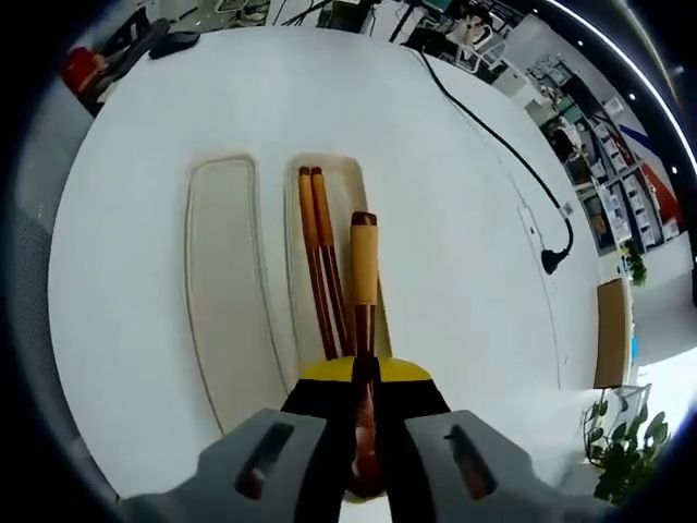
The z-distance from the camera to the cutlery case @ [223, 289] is 12.3 cm.
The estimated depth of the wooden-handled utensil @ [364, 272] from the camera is 13.2 cm.
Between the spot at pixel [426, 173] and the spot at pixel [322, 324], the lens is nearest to the spot at pixel [322, 324].
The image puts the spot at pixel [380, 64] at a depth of 28.0 cm.
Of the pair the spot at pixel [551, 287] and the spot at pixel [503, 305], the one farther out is the spot at pixel [551, 287].
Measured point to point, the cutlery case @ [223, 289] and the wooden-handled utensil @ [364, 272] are 8.7 cm apart.
